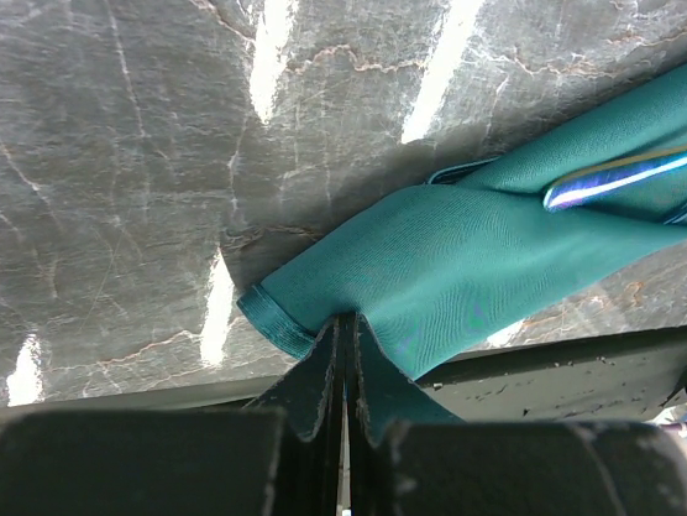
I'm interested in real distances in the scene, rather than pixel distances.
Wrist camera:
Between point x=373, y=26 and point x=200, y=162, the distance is 2in.
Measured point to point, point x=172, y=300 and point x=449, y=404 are 7in apart.
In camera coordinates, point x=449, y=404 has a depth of 10in.
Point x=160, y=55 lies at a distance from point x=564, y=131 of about 5in.
